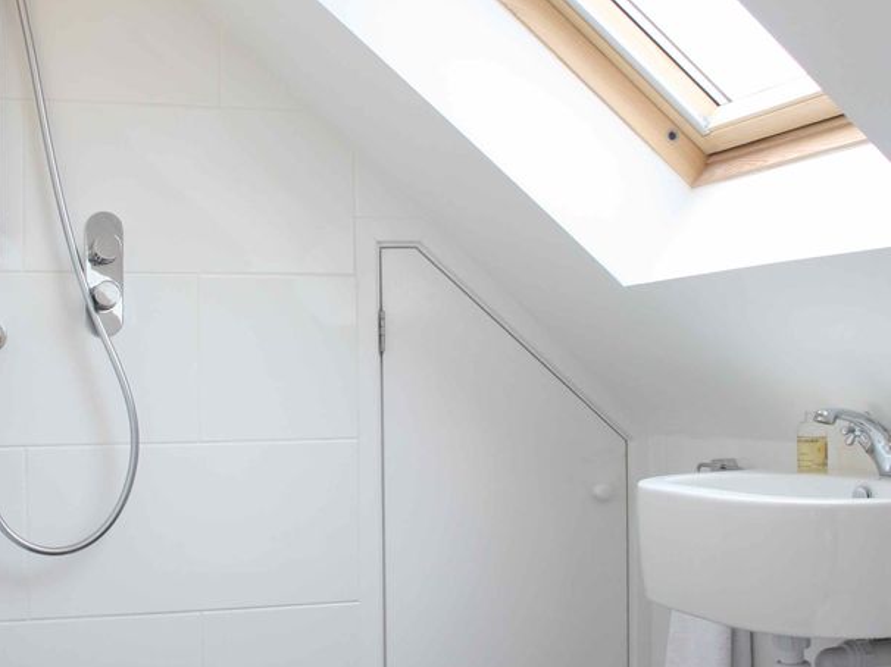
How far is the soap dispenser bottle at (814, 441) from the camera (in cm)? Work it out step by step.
Edges: (812, 416), (812, 474)
True size ≈ 9.4 cm
Size in the image = 474 − 416 = 58 px
Focal length ≈ 1290 px
Distance from the camera = focal length × true size ÷ size in the image = 1290 × 9.4 ÷ 58 = 209.1 cm
